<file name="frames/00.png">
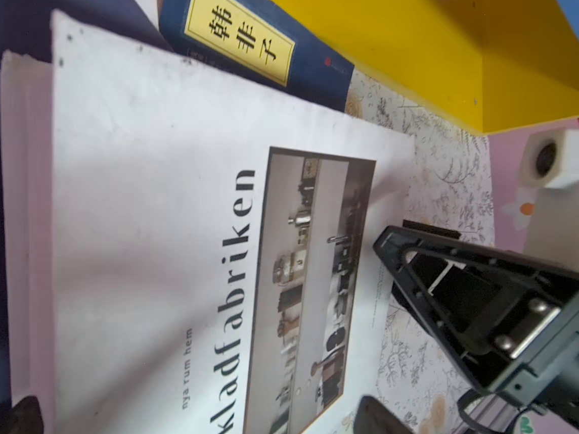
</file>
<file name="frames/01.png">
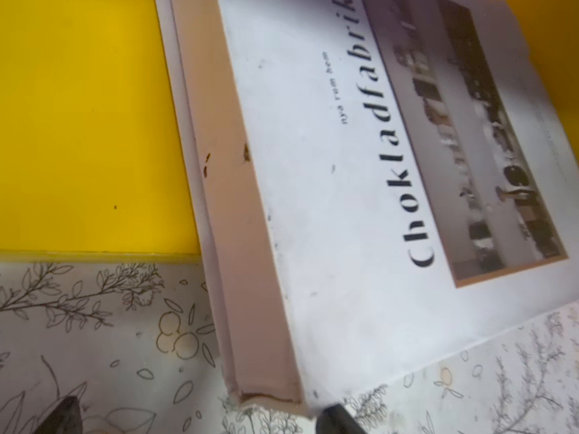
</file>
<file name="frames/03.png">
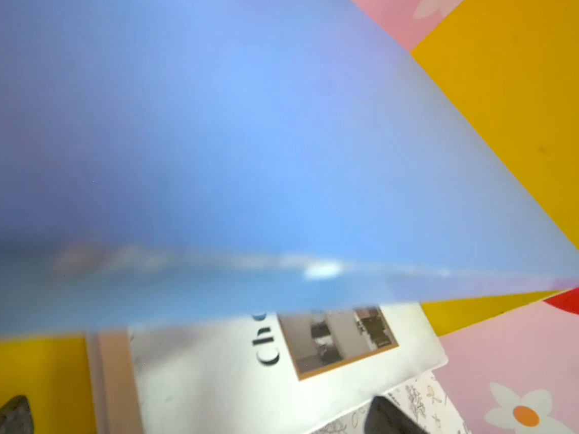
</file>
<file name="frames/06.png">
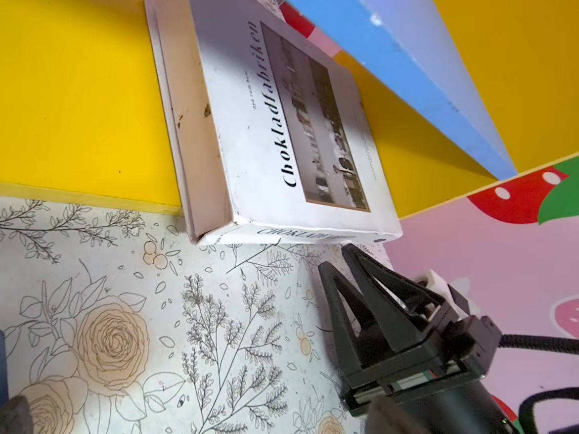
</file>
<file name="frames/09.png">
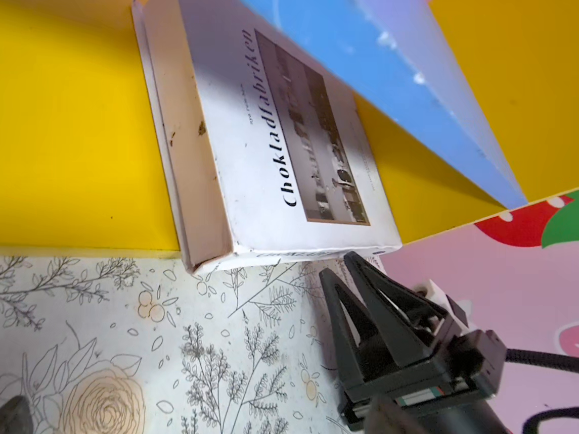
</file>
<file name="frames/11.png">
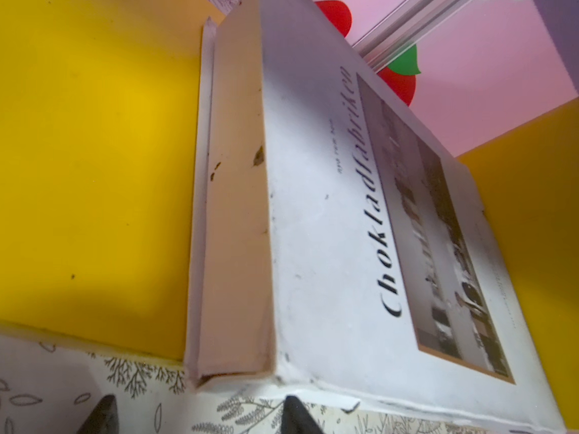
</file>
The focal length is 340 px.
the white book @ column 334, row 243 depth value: 12.5 cm.
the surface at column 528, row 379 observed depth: 23.7 cm.
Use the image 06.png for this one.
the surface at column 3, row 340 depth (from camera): 9.8 cm.
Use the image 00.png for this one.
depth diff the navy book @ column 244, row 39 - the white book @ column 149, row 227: 11.8 cm.
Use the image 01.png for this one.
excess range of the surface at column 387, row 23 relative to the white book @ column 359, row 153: 3.8 cm.
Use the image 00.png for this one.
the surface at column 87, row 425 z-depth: 8.5 cm.
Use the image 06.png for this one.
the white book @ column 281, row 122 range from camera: 24.9 cm.
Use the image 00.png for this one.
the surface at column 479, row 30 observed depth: 56.2 cm.
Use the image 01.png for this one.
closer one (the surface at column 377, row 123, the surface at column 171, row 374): The surface at column 171, row 374.
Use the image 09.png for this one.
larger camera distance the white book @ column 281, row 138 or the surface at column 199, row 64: The white book @ column 281, row 138.
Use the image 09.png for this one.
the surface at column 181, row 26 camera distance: 18.9 cm.
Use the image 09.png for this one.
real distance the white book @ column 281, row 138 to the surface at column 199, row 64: 7.3 cm.
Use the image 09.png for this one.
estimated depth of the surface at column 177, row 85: 19.0 cm.
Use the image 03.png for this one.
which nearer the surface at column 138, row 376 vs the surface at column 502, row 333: The surface at column 138, row 376.
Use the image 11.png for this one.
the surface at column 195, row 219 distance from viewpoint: 12.7 cm.
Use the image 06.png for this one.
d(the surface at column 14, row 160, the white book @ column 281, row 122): 17.1 cm.
